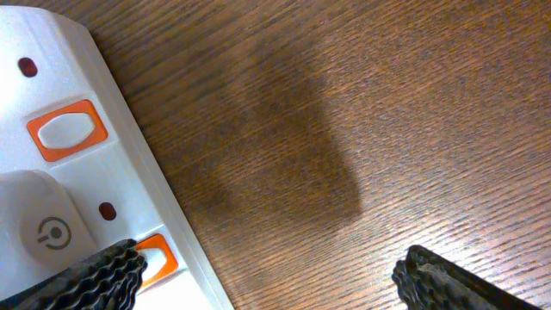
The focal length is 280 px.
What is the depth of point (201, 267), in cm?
11.5
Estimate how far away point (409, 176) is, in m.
0.12
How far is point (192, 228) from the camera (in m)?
0.12
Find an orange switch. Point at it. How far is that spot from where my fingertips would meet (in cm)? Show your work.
Where the fingertips would meet: pixel (272, 256), depth: about 9.5 cm
Orange switch: pixel (65, 130), depth: about 9.6 cm
Ahead = object depth - fingertip depth = 9.6 - 9.5 = 0.1 cm
Right of the fingertips: about -7.2 cm
Down from the fingertips: about -4.3 cm
Distance = sqrt(ahead^2 + right^2 + down^2) = sqrt(0.1^2 + (-7.2)^2 + (-4.3)^2) = 8.4 cm
